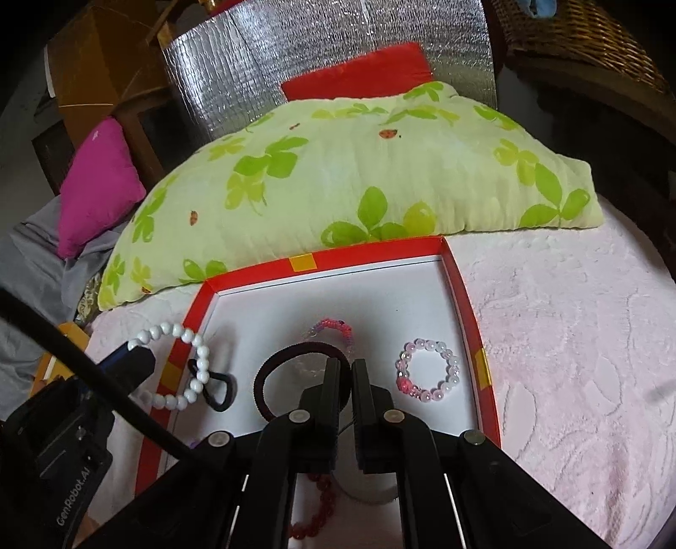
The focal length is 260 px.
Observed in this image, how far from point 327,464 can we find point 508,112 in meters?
0.91

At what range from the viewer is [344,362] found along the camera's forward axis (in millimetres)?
129

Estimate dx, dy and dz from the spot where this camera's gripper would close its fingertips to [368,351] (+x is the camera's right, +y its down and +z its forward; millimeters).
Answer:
(19, 4, 65)

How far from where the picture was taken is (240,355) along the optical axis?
223 mm

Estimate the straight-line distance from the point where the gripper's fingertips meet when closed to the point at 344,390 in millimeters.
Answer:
12

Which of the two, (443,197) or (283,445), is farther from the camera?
(443,197)

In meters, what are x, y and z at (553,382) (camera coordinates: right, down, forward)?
(0.160, 0.064, 0.140)

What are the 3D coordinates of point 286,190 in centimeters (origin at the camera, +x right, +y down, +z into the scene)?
(-6.0, -11.6, 25.9)

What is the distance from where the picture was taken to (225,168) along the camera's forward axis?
290mm

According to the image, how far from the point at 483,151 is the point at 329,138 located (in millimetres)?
173

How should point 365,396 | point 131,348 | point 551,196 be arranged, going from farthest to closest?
point 551,196, point 131,348, point 365,396

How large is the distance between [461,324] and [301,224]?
18.2cm

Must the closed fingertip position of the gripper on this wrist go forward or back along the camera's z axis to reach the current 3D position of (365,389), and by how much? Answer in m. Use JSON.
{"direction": "back", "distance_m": 0.032}

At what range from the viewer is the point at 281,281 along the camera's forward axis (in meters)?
0.27

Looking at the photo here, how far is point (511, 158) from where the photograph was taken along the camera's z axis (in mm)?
204

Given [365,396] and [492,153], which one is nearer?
[365,396]

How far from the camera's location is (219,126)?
68.5 centimetres

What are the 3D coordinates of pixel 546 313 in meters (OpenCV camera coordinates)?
(0.179, 0.014, 0.176)

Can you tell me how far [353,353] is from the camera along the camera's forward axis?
19.5 centimetres

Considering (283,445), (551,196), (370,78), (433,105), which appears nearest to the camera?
(283,445)

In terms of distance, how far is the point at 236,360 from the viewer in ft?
0.72

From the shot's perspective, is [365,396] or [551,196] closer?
[365,396]

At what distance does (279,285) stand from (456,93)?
0.55 meters

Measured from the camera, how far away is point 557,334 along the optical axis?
0.531 feet

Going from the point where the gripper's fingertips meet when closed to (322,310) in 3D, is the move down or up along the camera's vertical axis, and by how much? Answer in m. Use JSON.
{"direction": "up", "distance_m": 0.025}

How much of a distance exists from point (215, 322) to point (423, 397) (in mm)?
224

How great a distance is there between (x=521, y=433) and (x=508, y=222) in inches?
8.38
